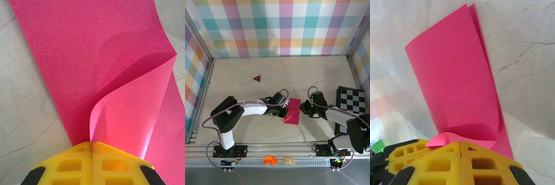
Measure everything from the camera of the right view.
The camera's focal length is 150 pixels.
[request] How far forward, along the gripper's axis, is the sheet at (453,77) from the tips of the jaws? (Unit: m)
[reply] 0.057m.
